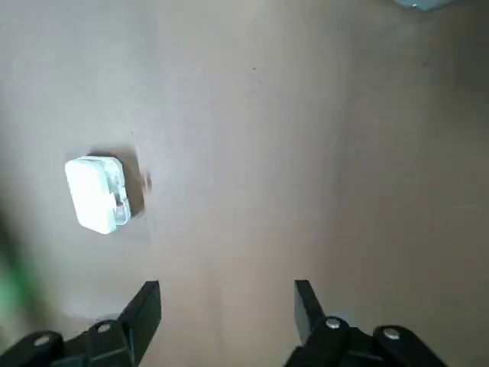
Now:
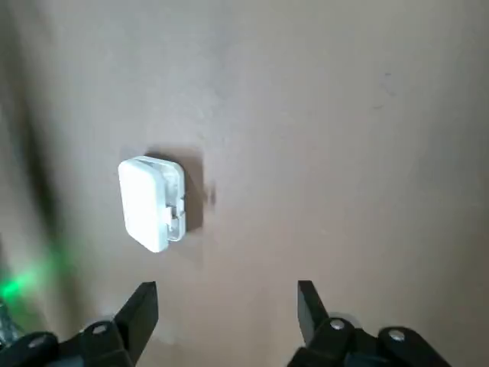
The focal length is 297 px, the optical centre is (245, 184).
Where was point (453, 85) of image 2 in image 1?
[296, 74]
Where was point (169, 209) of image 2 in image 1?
[113, 195]
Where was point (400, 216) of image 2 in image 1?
[286, 172]
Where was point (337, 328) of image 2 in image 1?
on the gripper
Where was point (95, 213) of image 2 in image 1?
[47, 216]
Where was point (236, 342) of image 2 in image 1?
[189, 307]
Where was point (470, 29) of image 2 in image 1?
[296, 38]
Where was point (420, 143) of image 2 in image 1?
[286, 116]
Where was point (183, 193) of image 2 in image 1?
[124, 182]
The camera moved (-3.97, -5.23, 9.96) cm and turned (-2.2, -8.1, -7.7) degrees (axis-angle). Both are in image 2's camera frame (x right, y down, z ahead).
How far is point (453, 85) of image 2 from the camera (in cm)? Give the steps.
Same point in image 1: (296, 74)
Lens distortion: small
Without the rotation = (296, 74) rotated by (2.2, 8.1, 7.7) degrees = (358, 67)
Shift in x = 358 - 453 = -95 px
Pixels from centre = 358 - 245 = 113 px
Depth = (focal length * move right - pixels from centre * move ahead) / shift = (297 * (-3.97) - 113 * 9.96) / (-95) = (-1179.09 - 1125.48) / (-95) = -2304.57 / (-95) = 24.3 cm
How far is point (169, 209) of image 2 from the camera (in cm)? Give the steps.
Same point in image 1: (113, 195)
Lens distortion: small
Without the rotation = (113, 195) rotated by (2.2, 8.1, 7.7) degrees = (161, 169)
Shift in y = 169 - 209 = -40 px
Pixels from centre = 169 - 184 = -15 px
Depth = (focal length * move down - pixels from centre * move ahead) / shift = (297 * (-5.23) - (-15) * 9.96) / (-40) = (-1553.31 - (-149.4)) / (-40) = -1403.91 / (-40) = 35.1 cm
